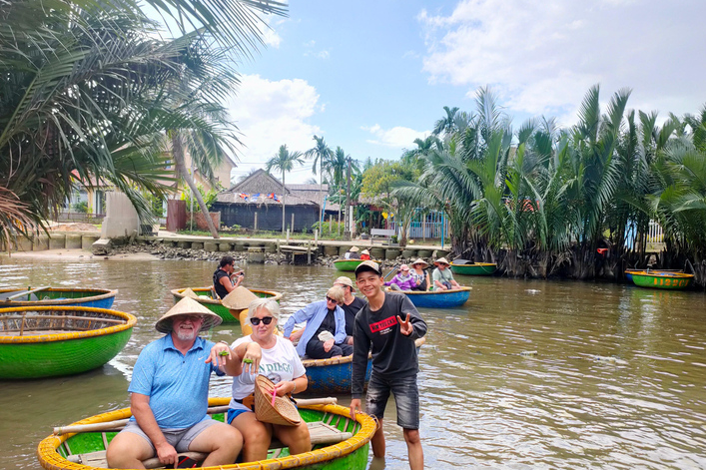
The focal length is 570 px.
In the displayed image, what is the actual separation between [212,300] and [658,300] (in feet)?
42.9

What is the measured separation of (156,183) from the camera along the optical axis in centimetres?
921

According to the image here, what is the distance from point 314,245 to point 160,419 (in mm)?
24958

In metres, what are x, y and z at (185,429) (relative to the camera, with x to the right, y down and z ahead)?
(-1.08, 1.26, 3.65)

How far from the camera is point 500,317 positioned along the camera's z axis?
12626 millimetres

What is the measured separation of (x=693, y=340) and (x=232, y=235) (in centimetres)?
2912

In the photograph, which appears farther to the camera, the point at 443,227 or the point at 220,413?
the point at 443,227

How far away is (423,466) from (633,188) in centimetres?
1953

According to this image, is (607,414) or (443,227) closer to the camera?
(607,414)

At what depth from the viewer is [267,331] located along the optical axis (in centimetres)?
399

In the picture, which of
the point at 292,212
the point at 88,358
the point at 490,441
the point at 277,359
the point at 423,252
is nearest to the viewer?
the point at 277,359

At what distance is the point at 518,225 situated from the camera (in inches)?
854

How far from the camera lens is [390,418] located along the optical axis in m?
6.06

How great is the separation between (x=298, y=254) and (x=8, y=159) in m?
20.6

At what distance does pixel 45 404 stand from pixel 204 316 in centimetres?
334

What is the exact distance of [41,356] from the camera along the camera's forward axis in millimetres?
6320

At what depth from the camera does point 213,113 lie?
1040 centimetres

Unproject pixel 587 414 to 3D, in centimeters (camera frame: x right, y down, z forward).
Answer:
(256, 196, 624)

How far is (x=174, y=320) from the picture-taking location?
368 centimetres

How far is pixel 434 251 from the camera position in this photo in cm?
2638

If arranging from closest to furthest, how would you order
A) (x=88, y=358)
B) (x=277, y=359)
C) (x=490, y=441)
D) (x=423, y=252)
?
1. (x=277, y=359)
2. (x=490, y=441)
3. (x=88, y=358)
4. (x=423, y=252)

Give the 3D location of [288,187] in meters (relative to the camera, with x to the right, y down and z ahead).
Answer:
(-5.45, -4.02, 47.57)

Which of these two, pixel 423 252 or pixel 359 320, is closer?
pixel 359 320
